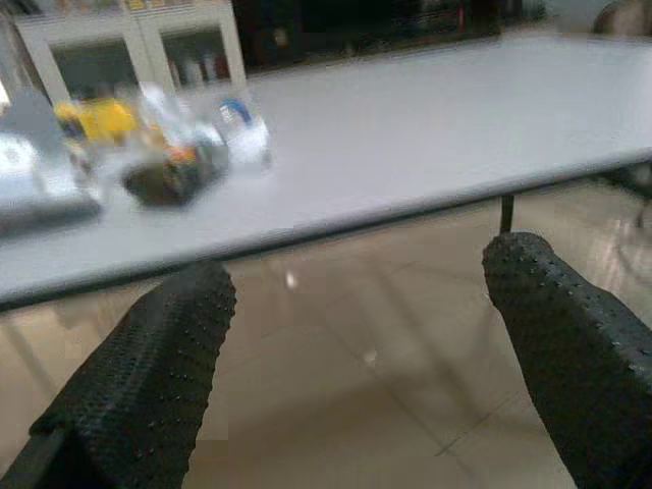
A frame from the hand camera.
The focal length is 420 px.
Which of the two, the spot at pixel (618, 157) or the spot at pixel (201, 380), is further from the camera?
the spot at pixel (618, 157)
Which of the two, the spot at pixel (198, 146) or the spot at pixel (139, 280), is further from the camera?
the spot at pixel (198, 146)
Which of the two, the spot at pixel (228, 284) or the spot at pixel (366, 215), is further from the camera?
the spot at pixel (366, 215)
The spot at pixel (39, 212) — depth?
313 millimetres
